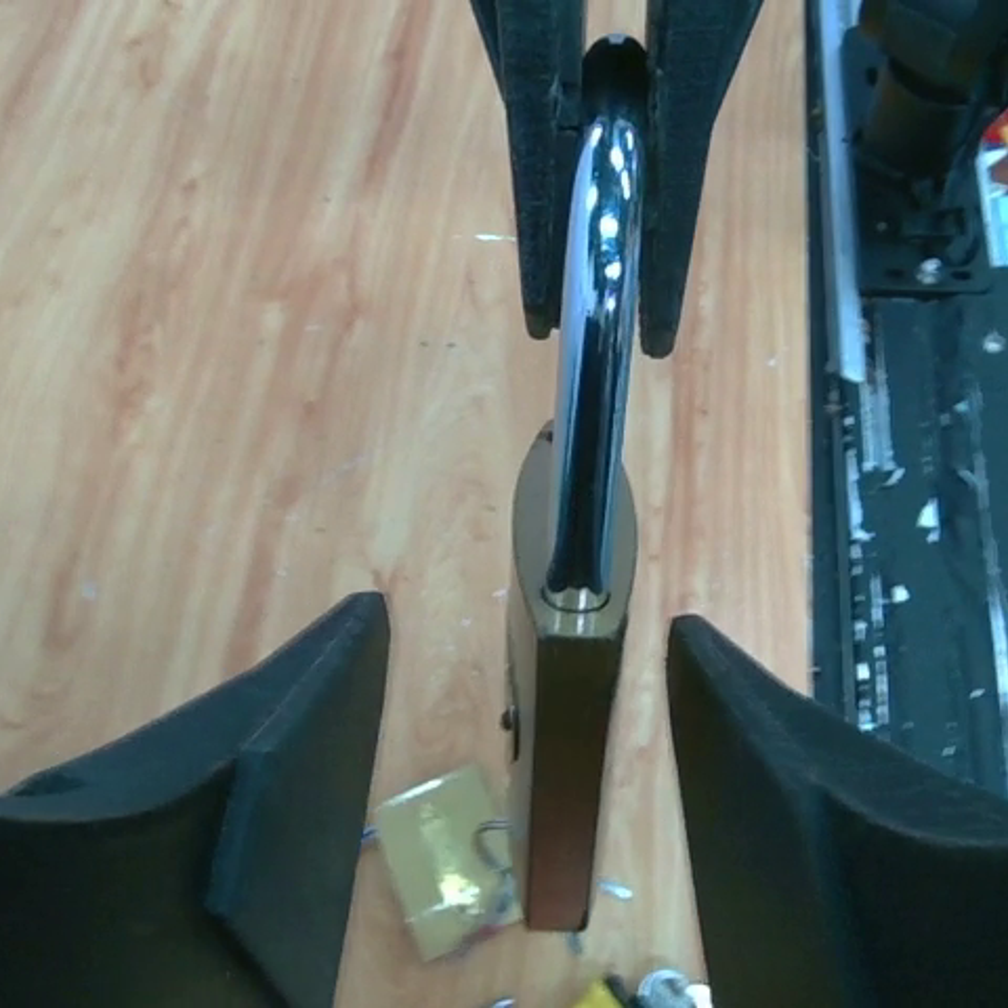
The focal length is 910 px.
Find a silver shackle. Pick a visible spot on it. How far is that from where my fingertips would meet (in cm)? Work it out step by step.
Where the fingertips would meet: at (524, 626), depth ≈ 14.9 cm
Silver shackle: at (601, 261), depth ≈ 9.2 cm
Forward = object depth - fingertip depth = 9.2 - 14.9 = -5.7 cm
Right of the fingertips ≈ 0.8 cm
Down from the fingertips ≈ -4.4 cm
Total distance = √(forward² + right² + down²) = √((-5.7)² + 0.8² + (-4.4)²) = 7.2 cm
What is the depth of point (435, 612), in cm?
43.3
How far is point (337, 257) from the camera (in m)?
0.521
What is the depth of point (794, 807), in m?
0.072
